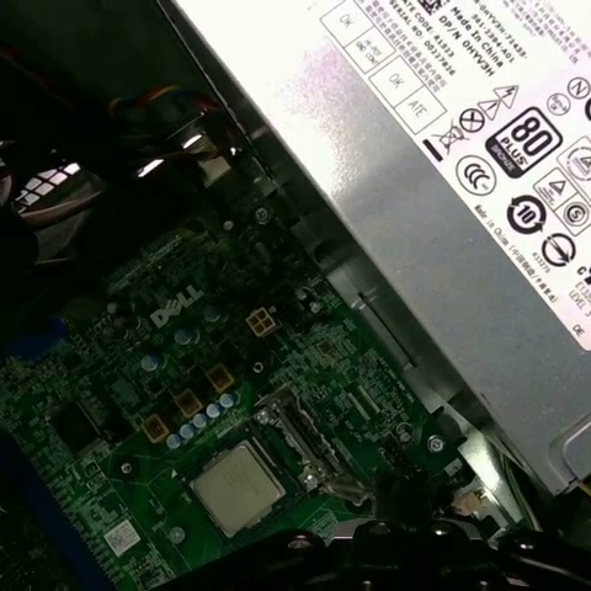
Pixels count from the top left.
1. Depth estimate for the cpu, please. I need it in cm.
21.4
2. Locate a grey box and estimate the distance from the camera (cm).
x=496, y=209, 8.5 centimetres
